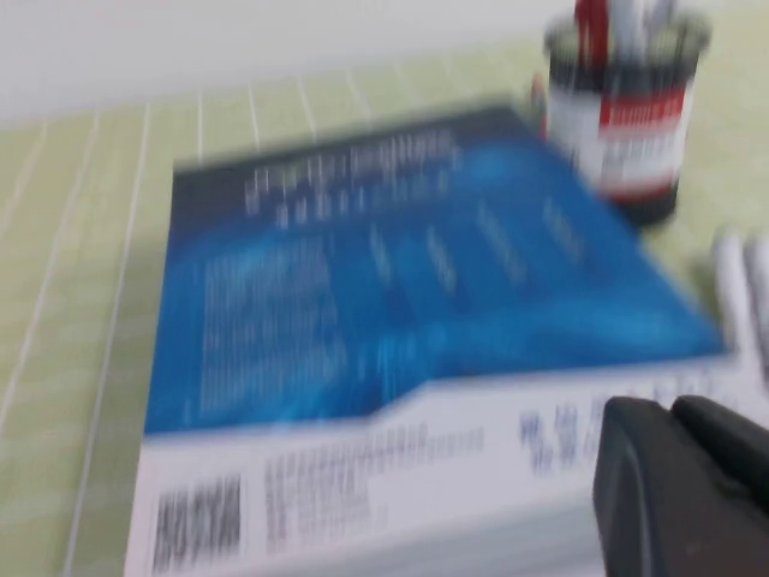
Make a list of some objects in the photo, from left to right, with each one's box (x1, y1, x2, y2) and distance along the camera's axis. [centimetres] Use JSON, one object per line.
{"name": "blue and white book", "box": [125, 106, 755, 577], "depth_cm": 28.4}
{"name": "black pen holder cup", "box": [544, 13, 711, 226], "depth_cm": 39.4}
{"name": "red marker", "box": [574, 0, 609, 66], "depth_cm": 37.4}
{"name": "white marker", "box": [608, 0, 648, 61], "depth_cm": 35.7}
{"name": "white marker", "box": [713, 232, 759, 358], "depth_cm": 36.5}
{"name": "white marker", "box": [745, 234, 769, 370], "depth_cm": 38.1}

